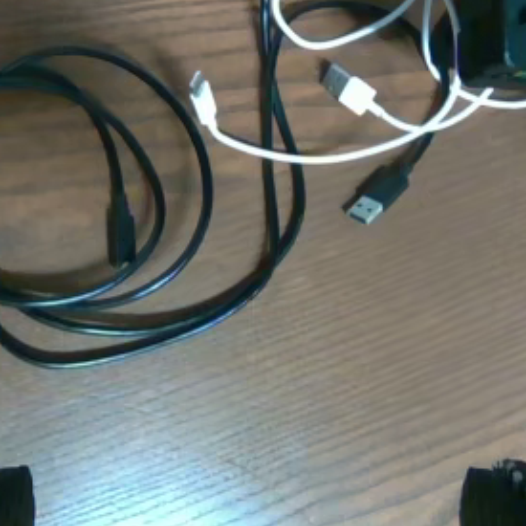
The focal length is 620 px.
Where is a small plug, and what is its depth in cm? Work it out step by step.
Pixel: (385, 184)
Opposite edges: (352, 219), (402, 168)
Size in pixels = √((402 - 352)² + (219 - 168)²) = 71 px
True size ≈ 3.7 cm
Depth = focal length × true size / size in pixels = 620 × 3.7 / 71 = 32.3 cm
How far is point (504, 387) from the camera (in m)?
0.33
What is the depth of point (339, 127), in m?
0.31
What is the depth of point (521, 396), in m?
0.33
